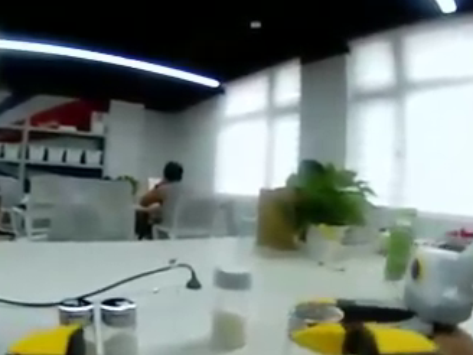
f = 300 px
Comparing the potted plant at (332,201) and the seasoning bottle at (232,309), the smaller distance from the camera belongs to the seasoning bottle.
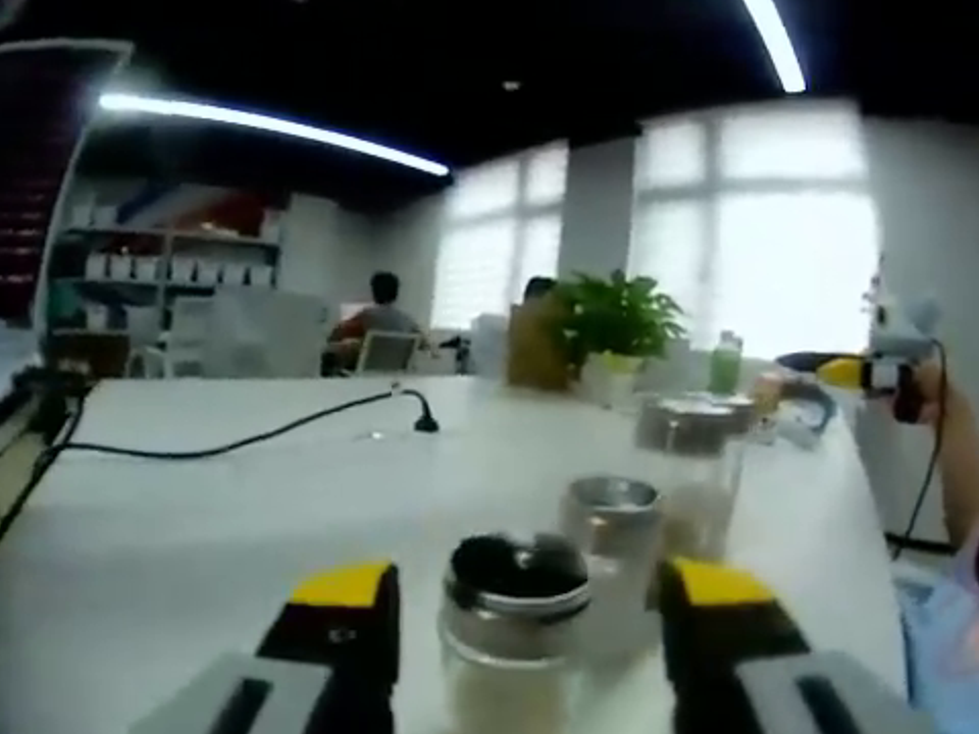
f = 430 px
Comparing the green bottle at (723,365) and the potted plant at (614,323), the smaller distance from the camera belongs to the green bottle.
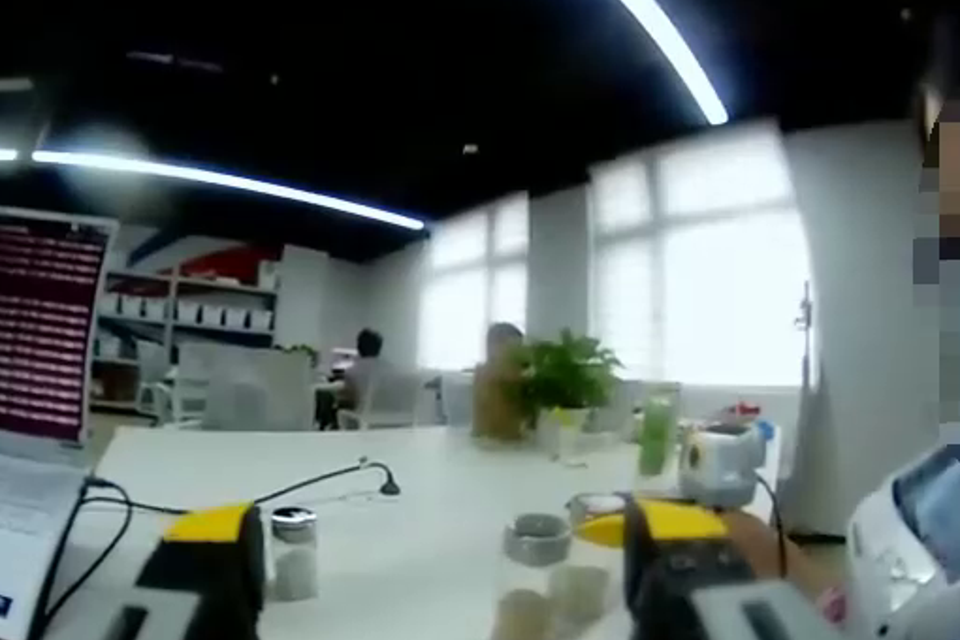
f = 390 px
Comparing the seasoning bottle at (294,524) and the potted plant at (567,383), the smaller distance from the camera belongs to the seasoning bottle.
